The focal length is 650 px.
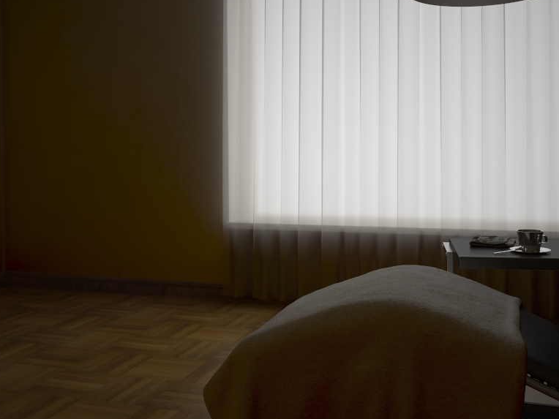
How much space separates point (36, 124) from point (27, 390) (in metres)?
2.30

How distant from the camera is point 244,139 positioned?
12.5 feet

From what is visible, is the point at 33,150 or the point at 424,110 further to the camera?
the point at 33,150

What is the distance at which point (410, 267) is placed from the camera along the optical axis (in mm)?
2207

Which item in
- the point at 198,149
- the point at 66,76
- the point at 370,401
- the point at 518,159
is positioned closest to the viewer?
the point at 370,401

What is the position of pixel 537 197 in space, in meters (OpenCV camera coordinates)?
(1.34, -0.06, 3.30)

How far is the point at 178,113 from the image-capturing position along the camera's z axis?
13.2ft

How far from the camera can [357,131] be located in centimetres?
359

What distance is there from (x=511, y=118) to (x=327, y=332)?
205cm

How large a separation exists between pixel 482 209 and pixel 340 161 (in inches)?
32.2

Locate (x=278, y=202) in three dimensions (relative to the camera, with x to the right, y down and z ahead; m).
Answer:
(-0.01, -0.04, 3.79)

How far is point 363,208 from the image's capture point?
3.58 metres

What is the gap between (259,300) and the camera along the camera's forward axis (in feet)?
13.1

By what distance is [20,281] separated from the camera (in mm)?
4530

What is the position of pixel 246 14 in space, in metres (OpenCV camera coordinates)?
(-0.19, -1.15, 3.73)

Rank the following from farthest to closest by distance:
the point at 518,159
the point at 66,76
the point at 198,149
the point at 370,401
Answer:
the point at 66,76 > the point at 198,149 > the point at 518,159 > the point at 370,401

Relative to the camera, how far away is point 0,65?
4440 millimetres

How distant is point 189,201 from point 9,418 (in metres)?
1.93

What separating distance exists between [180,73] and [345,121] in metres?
1.13

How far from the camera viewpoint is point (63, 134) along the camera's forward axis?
433 centimetres

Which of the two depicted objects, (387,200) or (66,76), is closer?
(387,200)

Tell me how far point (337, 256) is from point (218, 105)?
1.17 m

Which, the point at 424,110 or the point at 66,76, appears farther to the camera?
the point at 66,76
